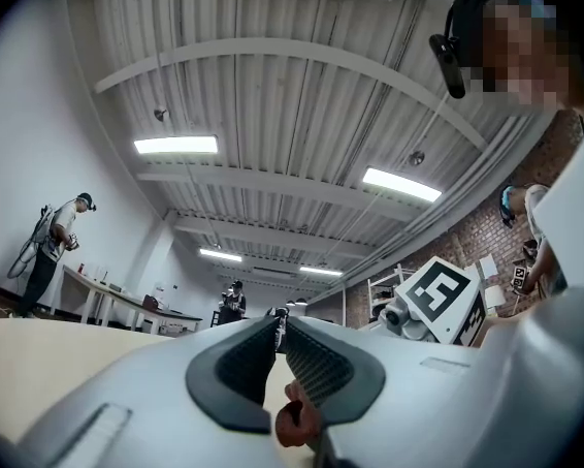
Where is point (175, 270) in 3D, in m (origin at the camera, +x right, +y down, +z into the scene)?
(-3.486, 1.072, 3.873)

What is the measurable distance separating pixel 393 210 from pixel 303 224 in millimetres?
1885

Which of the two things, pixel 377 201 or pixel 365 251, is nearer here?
pixel 377 201

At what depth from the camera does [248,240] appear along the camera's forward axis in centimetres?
361.1

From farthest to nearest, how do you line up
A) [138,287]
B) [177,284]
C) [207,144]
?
[177,284], [138,287], [207,144]

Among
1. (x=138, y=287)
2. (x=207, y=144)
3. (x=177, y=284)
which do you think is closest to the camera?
(x=207, y=144)

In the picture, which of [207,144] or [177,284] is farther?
[177,284]

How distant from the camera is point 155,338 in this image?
1.059 ft

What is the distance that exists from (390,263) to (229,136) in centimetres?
424.6

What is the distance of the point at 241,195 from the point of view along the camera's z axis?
2939 millimetres

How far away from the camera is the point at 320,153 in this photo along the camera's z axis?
214.4cm

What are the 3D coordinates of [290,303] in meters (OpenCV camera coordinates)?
(-0.027, 2.295, 4.869)

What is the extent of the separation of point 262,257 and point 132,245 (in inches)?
144.97

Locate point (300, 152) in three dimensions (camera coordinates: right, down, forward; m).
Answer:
(0.142, -1.195, 2.151)

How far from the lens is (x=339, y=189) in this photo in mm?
2565

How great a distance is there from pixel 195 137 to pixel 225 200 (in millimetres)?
1789

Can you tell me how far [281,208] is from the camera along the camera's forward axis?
124.94 inches

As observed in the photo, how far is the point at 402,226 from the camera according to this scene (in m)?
3.269

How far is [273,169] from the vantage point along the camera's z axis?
95.53 inches

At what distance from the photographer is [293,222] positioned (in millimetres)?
3567

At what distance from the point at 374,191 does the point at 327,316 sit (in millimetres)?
4104

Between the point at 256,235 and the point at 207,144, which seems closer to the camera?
the point at 207,144

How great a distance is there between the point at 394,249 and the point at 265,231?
3.134 m
